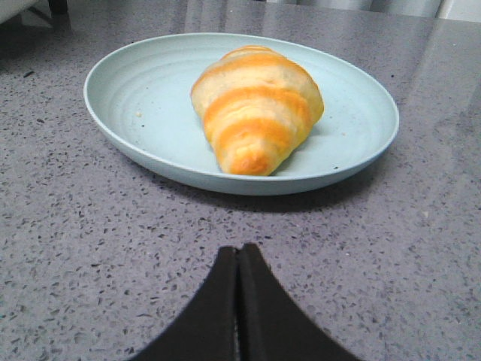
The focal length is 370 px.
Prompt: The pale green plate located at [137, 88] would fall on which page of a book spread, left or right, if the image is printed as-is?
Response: left

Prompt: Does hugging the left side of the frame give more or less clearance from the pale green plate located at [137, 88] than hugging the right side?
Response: less

